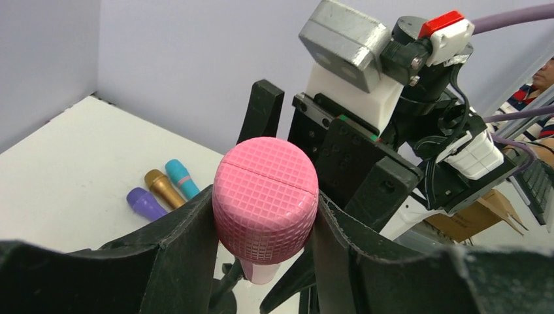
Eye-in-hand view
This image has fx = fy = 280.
<question>Which side border of the image, left or right, has more space between it and the gold microphone at (156,180)?</question>
<answer>right</answer>
<question>If the left and right halves of the photo were swapped, would the gold microphone at (156,180) end up in the left half?</question>
<answer>no</answer>
<question>If a lamp at the camera lit two equally pale objects, which would get more light, the gold microphone at (156,180) or the pink microphone at (266,190)?</question>
<answer>the pink microphone</answer>
<question>If a portrait-mode effect kept the foreground crisp and blurred the background, which of the gold microphone at (156,180) or the pink microphone at (266,190) would end up sharper?</question>
<answer>the pink microphone</answer>
